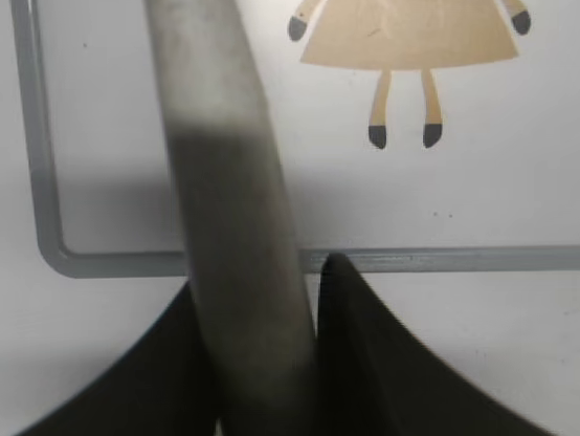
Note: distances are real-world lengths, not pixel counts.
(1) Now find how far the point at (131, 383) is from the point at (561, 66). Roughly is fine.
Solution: about 14cm
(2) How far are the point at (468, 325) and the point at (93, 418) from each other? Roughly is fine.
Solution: about 14cm
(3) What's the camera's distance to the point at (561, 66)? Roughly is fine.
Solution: about 14cm
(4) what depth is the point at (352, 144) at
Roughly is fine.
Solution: about 15cm
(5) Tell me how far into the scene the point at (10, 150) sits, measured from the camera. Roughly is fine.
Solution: about 16cm
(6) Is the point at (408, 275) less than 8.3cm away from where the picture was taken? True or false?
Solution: false
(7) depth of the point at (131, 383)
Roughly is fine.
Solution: about 7cm
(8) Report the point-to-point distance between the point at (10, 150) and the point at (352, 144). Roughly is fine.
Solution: about 10cm
